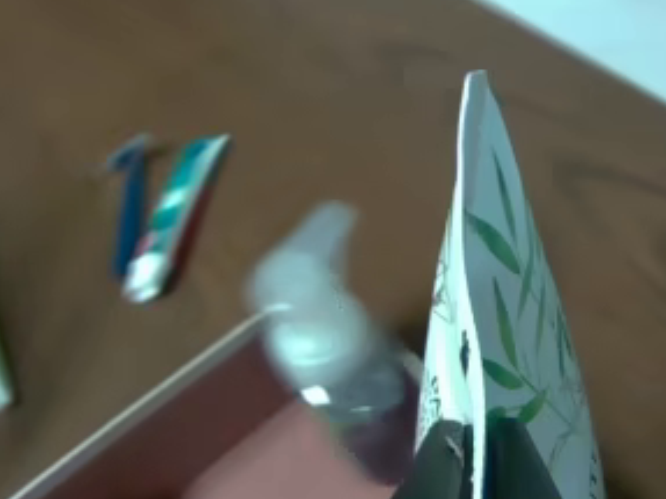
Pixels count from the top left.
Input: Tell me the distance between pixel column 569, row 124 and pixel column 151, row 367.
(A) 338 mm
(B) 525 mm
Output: A
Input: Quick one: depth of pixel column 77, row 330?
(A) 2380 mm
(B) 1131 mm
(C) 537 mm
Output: C
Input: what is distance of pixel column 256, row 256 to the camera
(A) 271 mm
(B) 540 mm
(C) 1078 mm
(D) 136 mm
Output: B
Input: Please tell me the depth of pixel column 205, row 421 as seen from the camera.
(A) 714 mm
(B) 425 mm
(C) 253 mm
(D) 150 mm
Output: B
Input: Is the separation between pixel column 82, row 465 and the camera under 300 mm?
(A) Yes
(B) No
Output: B
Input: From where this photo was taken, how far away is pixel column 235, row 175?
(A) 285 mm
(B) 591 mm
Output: B
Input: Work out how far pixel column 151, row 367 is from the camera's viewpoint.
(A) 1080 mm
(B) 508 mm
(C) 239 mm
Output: B
